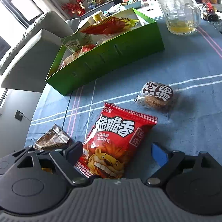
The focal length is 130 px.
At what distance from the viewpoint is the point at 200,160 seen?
6.4cm

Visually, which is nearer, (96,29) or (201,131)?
(201,131)

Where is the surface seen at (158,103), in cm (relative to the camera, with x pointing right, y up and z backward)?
(6.1, 1.0, -15.5)

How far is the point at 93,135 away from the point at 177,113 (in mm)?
115

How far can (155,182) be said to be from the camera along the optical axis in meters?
0.053

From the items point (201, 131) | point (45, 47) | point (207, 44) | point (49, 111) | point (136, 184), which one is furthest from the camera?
point (45, 47)

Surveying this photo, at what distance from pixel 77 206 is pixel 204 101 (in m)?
0.186

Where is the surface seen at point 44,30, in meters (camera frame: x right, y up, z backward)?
(-0.312, 0.371, -0.444)

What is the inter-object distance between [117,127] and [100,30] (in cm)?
23.1

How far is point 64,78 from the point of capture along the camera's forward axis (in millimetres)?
271

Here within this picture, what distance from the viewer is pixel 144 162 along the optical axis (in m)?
0.147

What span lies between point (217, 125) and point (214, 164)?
92mm

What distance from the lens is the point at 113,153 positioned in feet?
0.429

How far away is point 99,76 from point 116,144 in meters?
0.189

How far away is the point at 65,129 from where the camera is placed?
25.0cm

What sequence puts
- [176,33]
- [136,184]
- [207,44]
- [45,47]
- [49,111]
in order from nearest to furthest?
[136,184], [207,44], [176,33], [49,111], [45,47]

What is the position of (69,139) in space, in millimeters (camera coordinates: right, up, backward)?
(-79, -54, -229)

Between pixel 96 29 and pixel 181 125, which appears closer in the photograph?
pixel 181 125

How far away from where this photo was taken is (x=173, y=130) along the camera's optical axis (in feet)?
0.489

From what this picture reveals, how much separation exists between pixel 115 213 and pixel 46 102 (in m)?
0.386

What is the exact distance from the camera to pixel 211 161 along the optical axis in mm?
61

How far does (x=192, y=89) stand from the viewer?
0.160 metres

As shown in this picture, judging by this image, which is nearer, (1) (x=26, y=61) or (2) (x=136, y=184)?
(2) (x=136, y=184)
